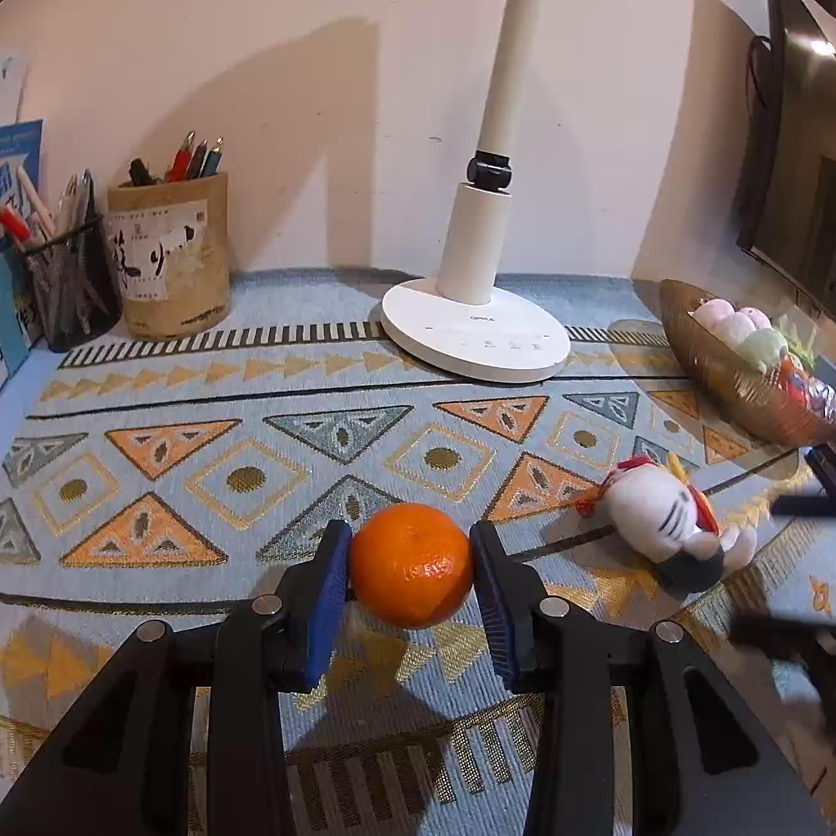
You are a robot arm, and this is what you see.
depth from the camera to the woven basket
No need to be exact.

25 cm.

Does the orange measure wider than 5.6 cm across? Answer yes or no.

No.

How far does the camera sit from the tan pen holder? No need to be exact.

20 cm.

